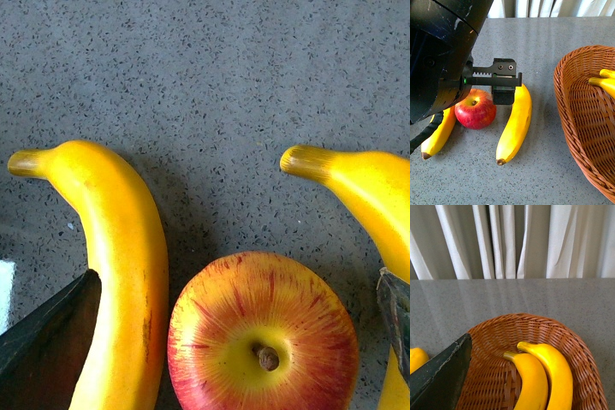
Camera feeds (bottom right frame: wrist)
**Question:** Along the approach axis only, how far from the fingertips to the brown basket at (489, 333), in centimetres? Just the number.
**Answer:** 19.5

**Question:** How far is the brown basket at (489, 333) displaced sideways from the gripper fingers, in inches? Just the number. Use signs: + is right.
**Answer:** -3.6

